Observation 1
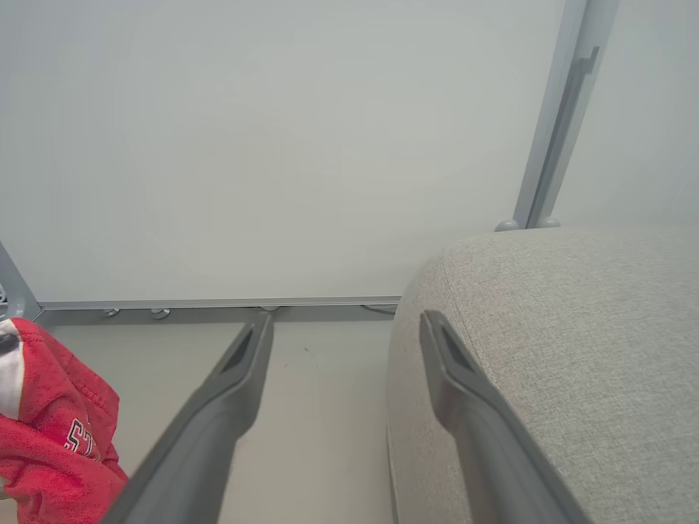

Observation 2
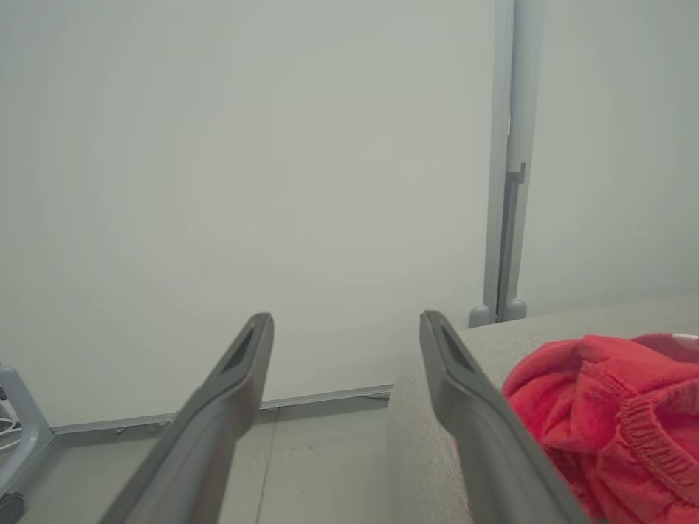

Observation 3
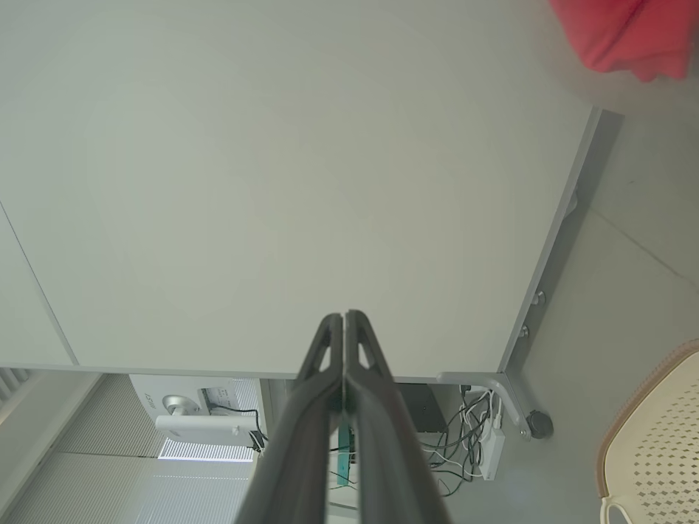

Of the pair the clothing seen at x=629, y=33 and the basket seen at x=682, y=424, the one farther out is the basket.
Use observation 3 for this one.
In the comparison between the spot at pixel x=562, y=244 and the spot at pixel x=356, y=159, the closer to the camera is the spot at pixel x=356, y=159.
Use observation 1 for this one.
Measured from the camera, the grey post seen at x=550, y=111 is 58.3 cm away.
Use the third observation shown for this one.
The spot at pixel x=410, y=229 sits 79.4 cm from the camera.
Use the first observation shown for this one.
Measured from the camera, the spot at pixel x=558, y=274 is 29.1 cm away.
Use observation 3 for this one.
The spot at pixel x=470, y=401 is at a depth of 134.7 cm.
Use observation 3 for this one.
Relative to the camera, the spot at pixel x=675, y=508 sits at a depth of 44.7 cm.
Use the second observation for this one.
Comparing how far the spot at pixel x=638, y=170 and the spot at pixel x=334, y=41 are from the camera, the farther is the spot at pixel x=638, y=170.
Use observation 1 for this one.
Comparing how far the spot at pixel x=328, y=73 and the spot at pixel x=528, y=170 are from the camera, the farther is the spot at pixel x=528, y=170.
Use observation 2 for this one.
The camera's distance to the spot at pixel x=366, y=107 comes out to 59.6 cm.
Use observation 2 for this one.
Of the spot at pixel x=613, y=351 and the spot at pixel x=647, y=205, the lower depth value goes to the spot at pixel x=613, y=351.
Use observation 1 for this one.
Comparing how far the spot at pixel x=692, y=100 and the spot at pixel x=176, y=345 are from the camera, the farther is the spot at pixel x=176, y=345.
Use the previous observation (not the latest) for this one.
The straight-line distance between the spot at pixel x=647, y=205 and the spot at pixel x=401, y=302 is 50.2 cm.
